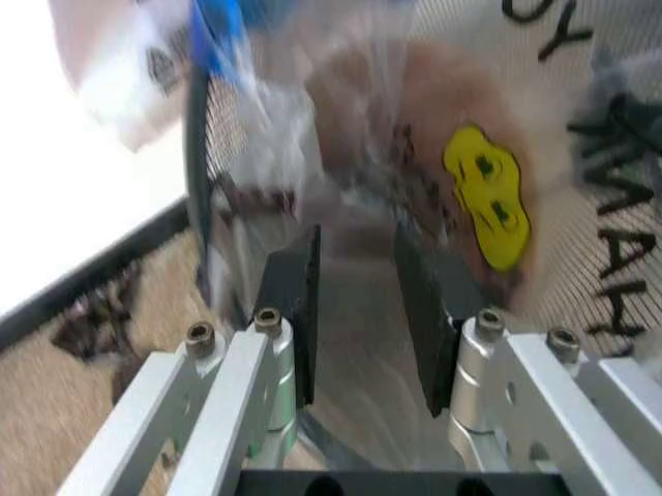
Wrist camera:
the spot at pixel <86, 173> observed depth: 35.8 centimeters
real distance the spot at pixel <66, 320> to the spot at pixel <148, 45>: 35.3 centimeters
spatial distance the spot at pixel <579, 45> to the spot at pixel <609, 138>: 4.6 centimeters
